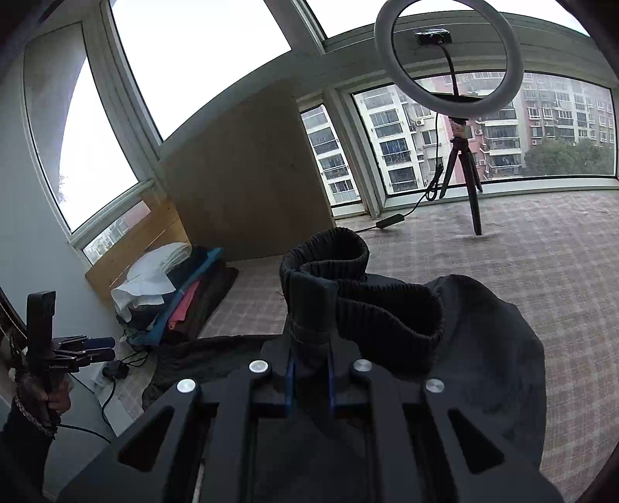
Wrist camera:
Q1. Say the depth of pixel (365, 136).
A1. 0.494 meters.

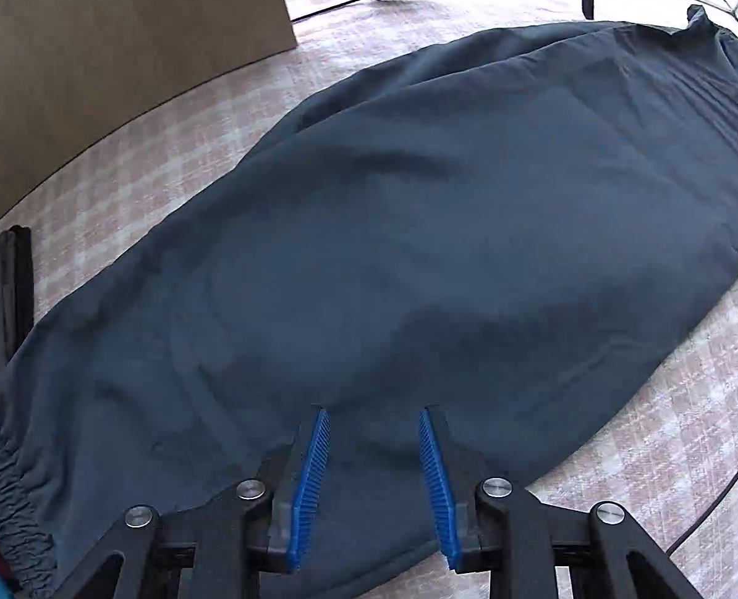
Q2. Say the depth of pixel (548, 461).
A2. 0.148 meters.

